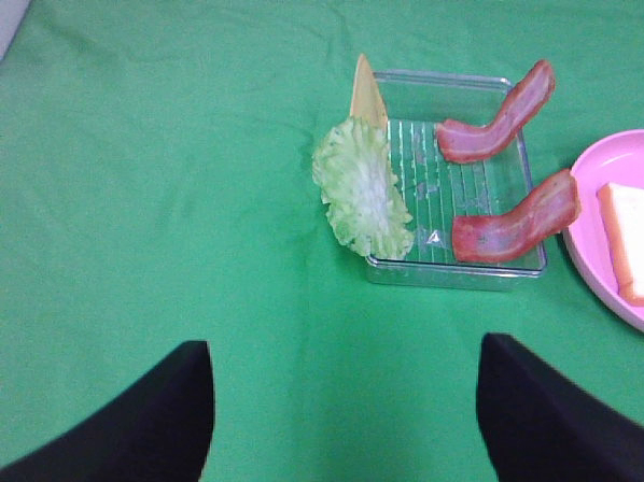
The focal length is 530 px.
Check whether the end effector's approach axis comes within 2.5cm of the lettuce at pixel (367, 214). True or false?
False
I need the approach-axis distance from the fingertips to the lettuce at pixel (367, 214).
265mm
